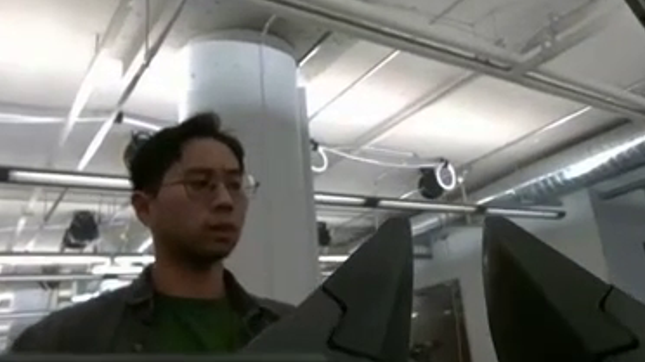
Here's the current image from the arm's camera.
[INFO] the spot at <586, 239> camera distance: 5.35 m
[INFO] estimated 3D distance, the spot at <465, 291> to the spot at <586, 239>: 1.33 m
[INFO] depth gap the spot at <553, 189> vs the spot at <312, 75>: 1.54 m
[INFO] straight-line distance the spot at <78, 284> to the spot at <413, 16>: 4.03 m
